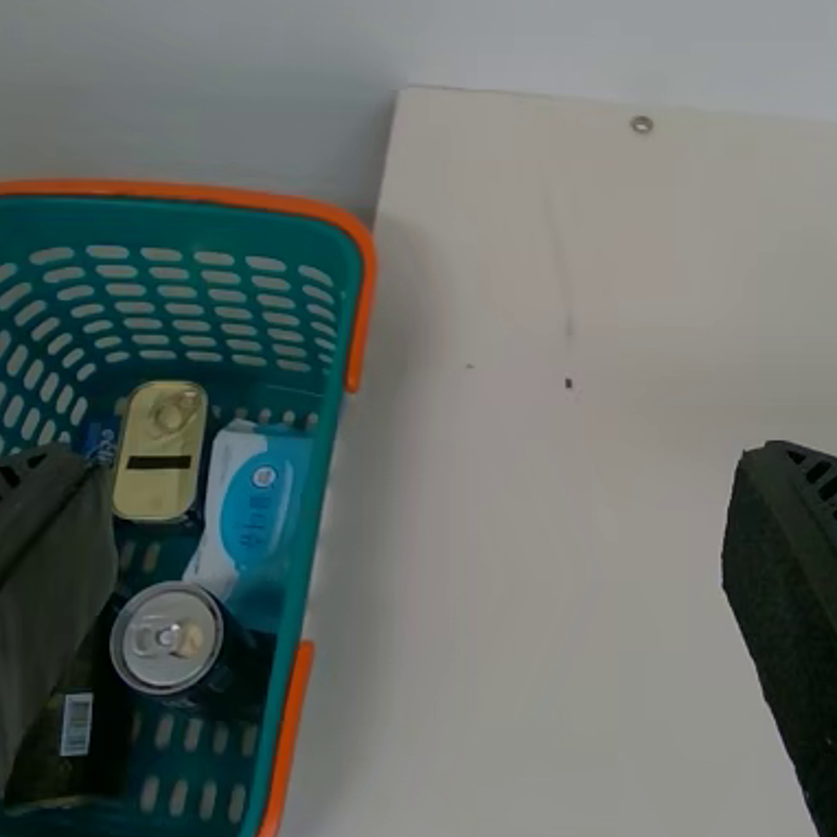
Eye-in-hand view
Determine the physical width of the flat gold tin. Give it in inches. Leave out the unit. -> 2.2
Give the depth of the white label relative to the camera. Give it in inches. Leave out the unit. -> 18.7
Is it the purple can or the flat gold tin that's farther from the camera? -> flat gold tin
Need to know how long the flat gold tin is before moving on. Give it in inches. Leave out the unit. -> 3.9
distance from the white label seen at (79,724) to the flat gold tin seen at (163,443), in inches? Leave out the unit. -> 7.1
